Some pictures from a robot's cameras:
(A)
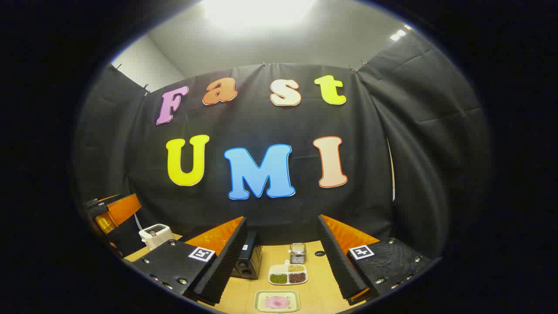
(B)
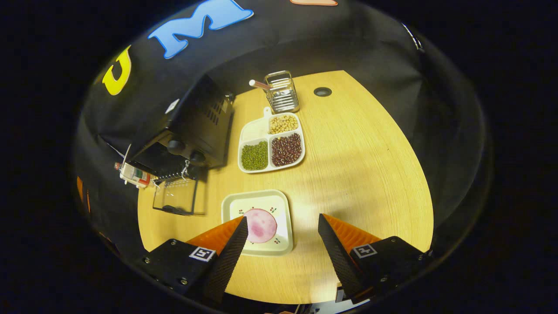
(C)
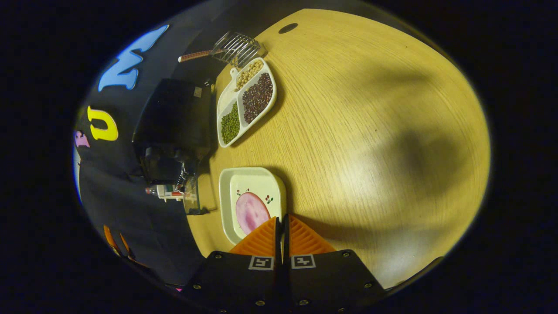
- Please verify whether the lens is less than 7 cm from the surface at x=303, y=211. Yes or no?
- No.
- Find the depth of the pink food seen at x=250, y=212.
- The pink food seen at x=250, y=212 sits about 18.0 cm away.
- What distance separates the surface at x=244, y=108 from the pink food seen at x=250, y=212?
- That's roughly 17.3 cm.
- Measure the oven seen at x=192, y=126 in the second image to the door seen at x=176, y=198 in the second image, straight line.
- Roughly 29.6 cm.
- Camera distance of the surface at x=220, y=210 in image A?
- The camera is 65.2 cm from the surface at x=220, y=210 in image A.
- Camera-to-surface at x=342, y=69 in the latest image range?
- Depth: 10.2 cm.
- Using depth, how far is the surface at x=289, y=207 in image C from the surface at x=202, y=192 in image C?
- Around 33.1 cm.
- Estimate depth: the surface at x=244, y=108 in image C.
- Estimated at 19.2 cm.
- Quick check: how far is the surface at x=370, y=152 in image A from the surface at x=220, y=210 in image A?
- Best guess: 87.9 cm.
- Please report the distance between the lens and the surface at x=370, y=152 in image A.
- The camera is 63.2 cm from the surface at x=370, y=152 in image A.
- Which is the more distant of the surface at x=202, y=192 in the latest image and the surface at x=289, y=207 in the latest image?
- My answer is the surface at x=202, y=192 in the latest image.
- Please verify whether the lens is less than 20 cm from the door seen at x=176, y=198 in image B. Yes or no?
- No.
